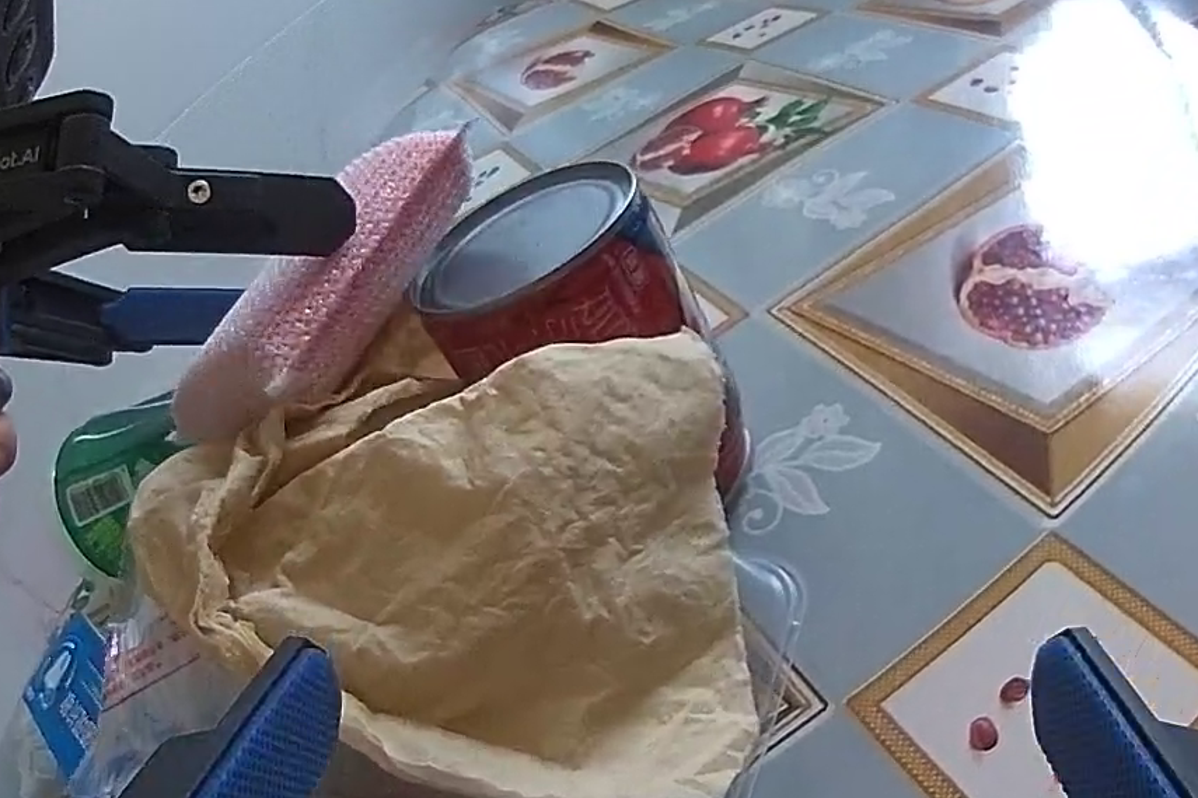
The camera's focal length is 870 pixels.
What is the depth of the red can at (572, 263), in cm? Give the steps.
Physical size ≈ 6.2 cm
Opposite edges: (412, 291), (668, 247)
Apparent size = √((668 - 412)² + (291 - 247)²) = 260 px
Distance from the camera = focal length · physical size / apparent size = 870 · 6.2 / 260 = 20.7 cm
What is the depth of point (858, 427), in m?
0.250
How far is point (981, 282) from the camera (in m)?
0.274
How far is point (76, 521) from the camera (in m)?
0.270
